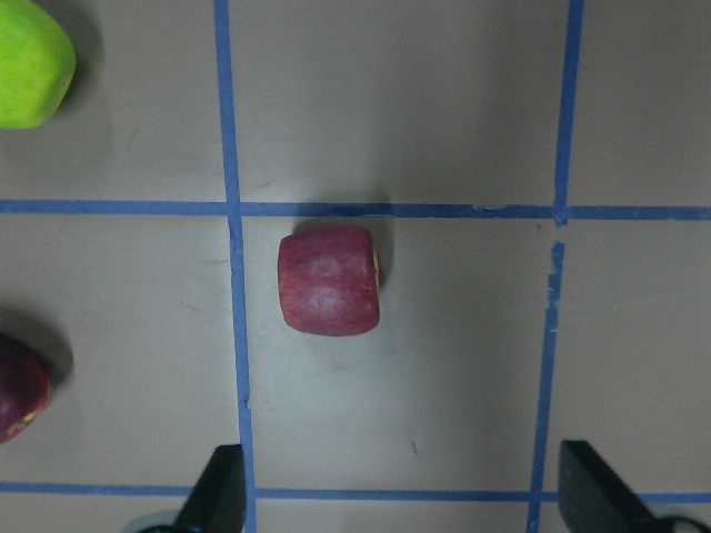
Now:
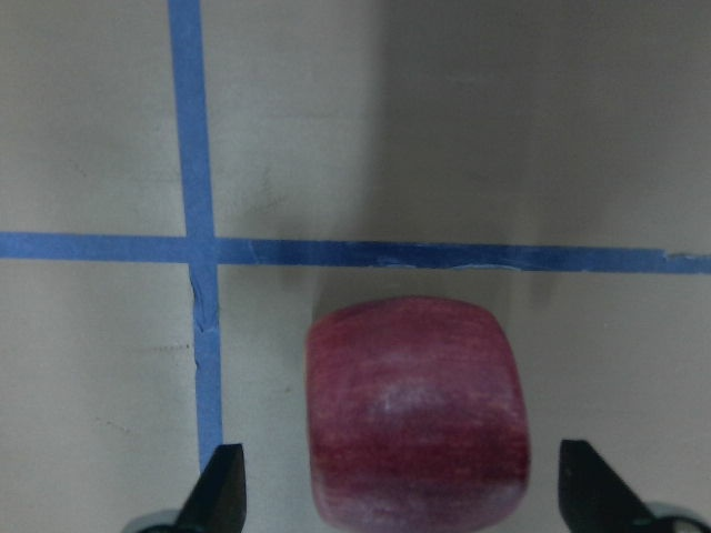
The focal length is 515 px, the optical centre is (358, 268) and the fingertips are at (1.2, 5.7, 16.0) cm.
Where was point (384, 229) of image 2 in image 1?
[324, 196]
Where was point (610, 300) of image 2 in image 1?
[447, 233]
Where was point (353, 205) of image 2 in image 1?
[307, 184]
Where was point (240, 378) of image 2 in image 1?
[254, 279]
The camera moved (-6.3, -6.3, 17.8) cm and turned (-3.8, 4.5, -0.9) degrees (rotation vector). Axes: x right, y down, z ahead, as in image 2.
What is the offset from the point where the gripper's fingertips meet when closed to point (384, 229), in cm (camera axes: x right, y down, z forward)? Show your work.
In image 1: (324, 196)
Lens distortion: small
Corrected for the turn = (324, 196) rotated by (3.8, -4.5, 0.9) degrees = (284, 159)
Disparity in x = 284 - 384 = -100 px
Pixels from centre = 284 - 358 = -74 px
Depth = (focal length * move right - pixels from centre * move ahead) / disparity = (515 * (-6.3) - (-74) * 17.8) / (-100) = (-3244.5 - (-1317.2)) / (-100) = -1927.3 / (-100) = 19.3 cm
Right of the camera = (x - centre x) * depth / focal length = (384 - 358) * 19.3 / 515 = 1.0 cm
Down from the camera = (y - centre y) * depth / focal length = (229 - 268) * 19.3 / 515 = -1.5 cm
From the fingertips = (right, down, depth) - fingertips = (1.0, -1.5, 19.3) - (1.2, 5.7, 16.0) = (-0.2, -7.2, 3.3) cm
If I closed now, would that point be between the fingertips? no
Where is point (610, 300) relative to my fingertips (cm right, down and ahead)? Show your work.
In image 1: (447, 233)
Lens distortion: small
Corrected for the turn = (447, 233) rotated by (3.8, -4.5, 0.9) degrees = (407, 200)
Disparity in x = 407 - 610 = -203 px
Pixels from centre = 407 - 358 = 49 px
Depth = (focal length * move right - pixels from centre * move ahead) / disparity = (515 * (-6.3) - 49 * 17.8) / (-203) = (-3244.5 - 872.2) / (-203) = -4116.7 / (-203) = 20.3 cm
Right of the camera = (x - centre x) * depth / focal length = (610 - 358) * 20.3 / 515 = 9.9 cm
Down from the camera = (y - centre y) * depth / focal length = (300 - 268) * 20.3 / 515 = 1.3 cm
From the fingertips = (right, down, depth) - fingertips = (9.9, 1.3, 20.3) - (1.2, 5.7, 16.0) = (8.7, -4.4, 4.3) cm
If I closed now, would that point be between the fingertips? no
